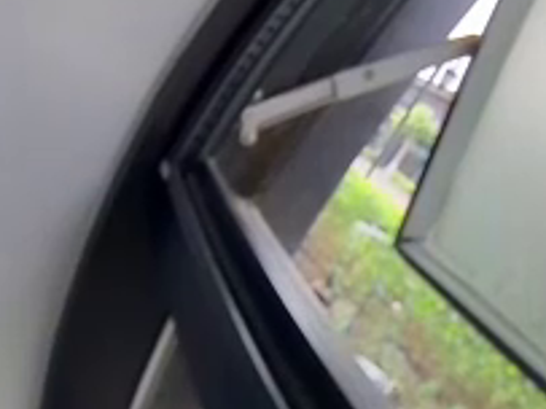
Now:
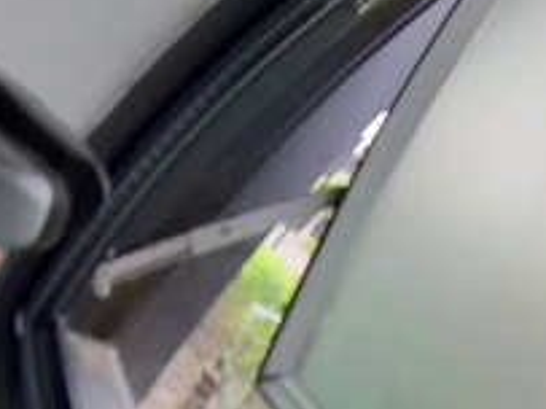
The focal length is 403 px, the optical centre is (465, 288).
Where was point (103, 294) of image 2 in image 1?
[249, 141]
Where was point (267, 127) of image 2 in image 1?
out of view
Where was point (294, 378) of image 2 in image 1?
[432, 240]
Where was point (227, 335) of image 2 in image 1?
[333, 253]
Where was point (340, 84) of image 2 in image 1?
out of view
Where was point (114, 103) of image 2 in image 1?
out of view
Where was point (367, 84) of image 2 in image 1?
out of view
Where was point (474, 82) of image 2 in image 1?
out of view
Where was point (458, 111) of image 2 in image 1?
out of view
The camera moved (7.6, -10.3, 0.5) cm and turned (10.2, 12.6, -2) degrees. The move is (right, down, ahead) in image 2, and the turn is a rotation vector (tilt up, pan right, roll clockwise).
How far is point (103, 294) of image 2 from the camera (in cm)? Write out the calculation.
Same point in image 1: (249, 141)
Lens distortion: too large to triangulate
Estimated depth ≈ 33.8 cm
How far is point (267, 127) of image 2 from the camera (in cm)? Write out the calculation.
Same point in image 1: out of view, so can't triangulate
Estimated depth ≈ 40.4 cm
